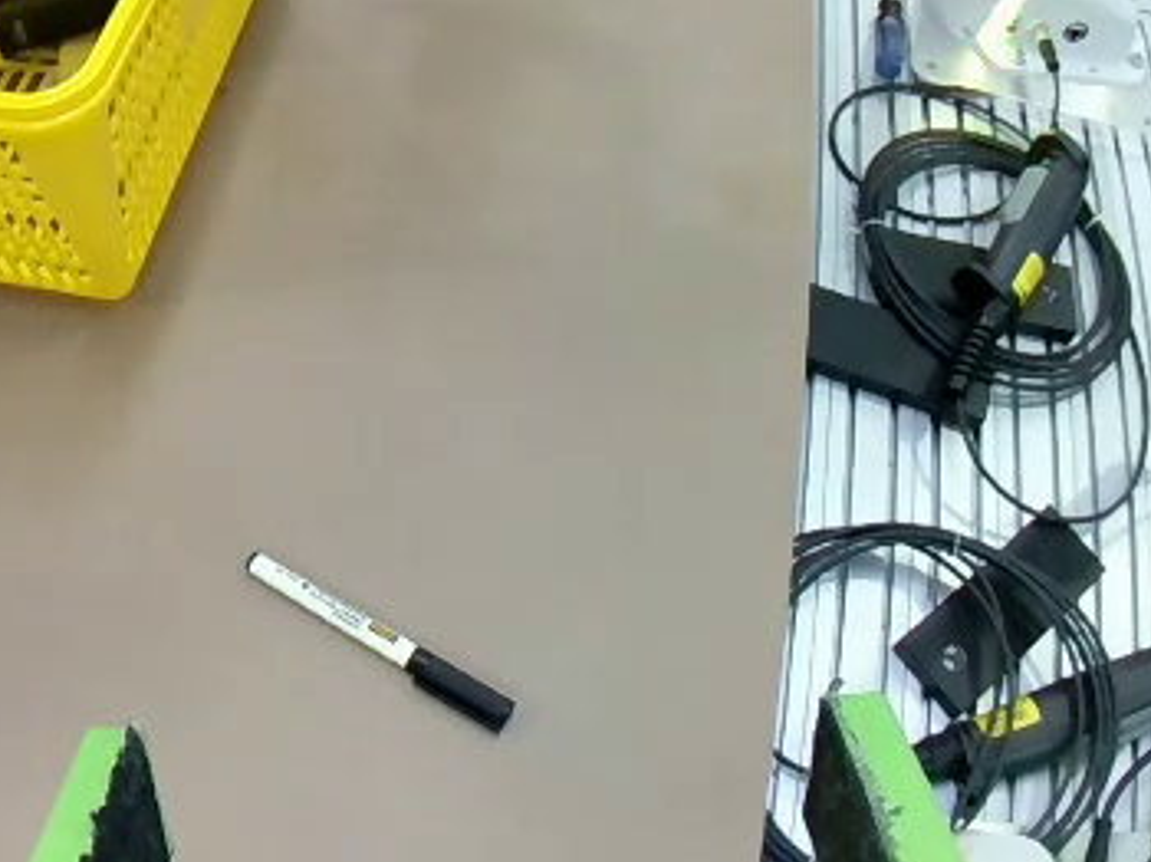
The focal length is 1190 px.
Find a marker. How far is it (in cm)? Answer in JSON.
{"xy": [465, 692], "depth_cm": 49.9}
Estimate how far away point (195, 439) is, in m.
0.571
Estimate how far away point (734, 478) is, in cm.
56.4
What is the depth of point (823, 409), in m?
0.749
